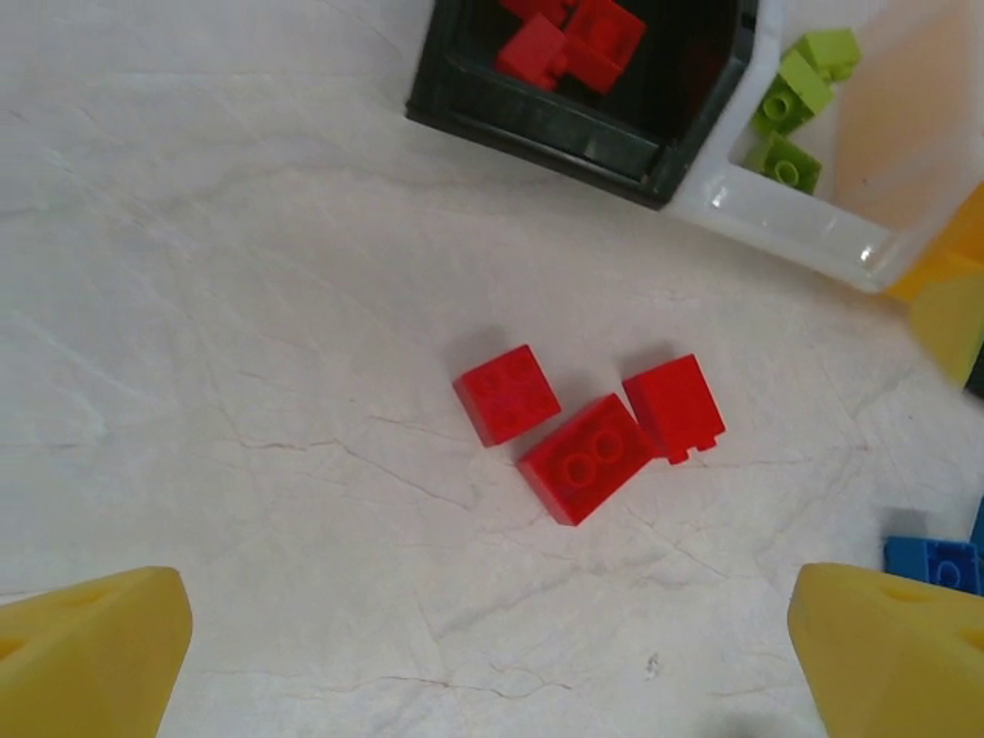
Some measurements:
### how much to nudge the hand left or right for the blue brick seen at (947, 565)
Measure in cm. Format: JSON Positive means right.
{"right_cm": 22}

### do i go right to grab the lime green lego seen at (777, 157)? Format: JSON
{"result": true}

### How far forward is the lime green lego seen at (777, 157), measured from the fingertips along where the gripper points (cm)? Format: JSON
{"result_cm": 25}

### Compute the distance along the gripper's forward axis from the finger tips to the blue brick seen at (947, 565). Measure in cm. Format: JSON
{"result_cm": 14}

